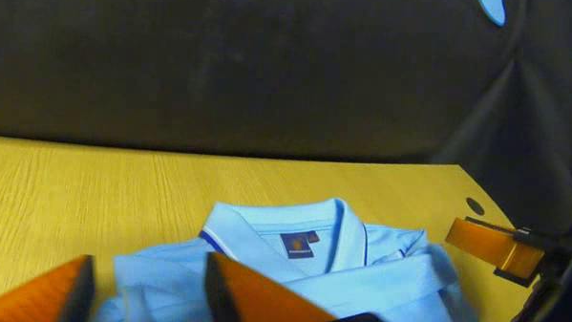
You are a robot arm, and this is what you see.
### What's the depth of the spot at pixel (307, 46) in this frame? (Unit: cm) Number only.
26.1

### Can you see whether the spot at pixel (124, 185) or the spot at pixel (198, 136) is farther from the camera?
spot at pixel (198, 136)

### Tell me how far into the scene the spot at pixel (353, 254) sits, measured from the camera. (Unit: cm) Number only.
25.0

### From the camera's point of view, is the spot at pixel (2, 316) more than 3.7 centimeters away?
Yep.

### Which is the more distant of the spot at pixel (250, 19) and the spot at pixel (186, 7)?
spot at pixel (250, 19)

